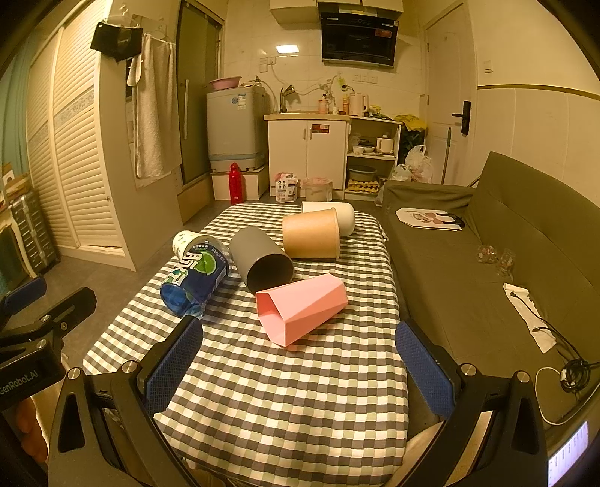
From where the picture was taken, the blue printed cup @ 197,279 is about 26.2 cm away.
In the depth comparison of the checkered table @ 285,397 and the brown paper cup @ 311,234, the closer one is the checkered table.
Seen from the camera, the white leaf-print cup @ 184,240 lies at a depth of 33.5 cm.
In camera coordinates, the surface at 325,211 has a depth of 37.5 cm.
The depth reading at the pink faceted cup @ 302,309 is 23.1 cm.
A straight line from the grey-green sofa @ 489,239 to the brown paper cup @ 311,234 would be 96.6 cm long.
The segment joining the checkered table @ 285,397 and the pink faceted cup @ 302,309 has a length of 9.3 cm.
